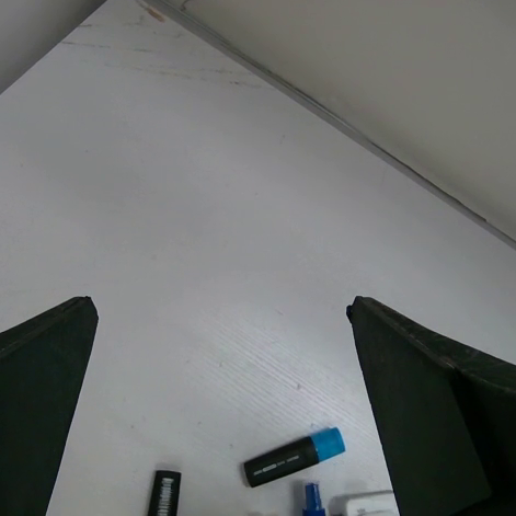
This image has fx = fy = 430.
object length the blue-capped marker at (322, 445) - 10.5 cm
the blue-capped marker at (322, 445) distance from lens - 43.0 cm
